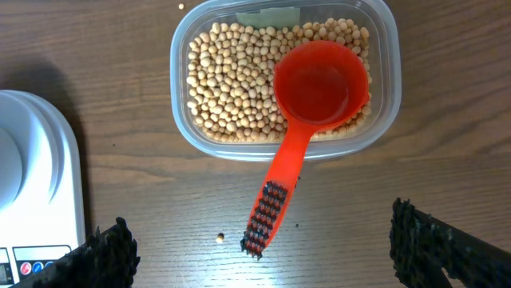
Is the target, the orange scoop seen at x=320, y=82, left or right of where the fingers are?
right
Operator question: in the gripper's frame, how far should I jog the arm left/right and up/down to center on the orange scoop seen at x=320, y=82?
right by 4.9 cm, up by 3.2 cm
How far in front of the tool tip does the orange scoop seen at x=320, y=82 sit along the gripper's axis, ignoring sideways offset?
12.0 cm
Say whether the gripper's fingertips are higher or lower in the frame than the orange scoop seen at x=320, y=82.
lower
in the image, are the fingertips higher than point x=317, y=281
yes
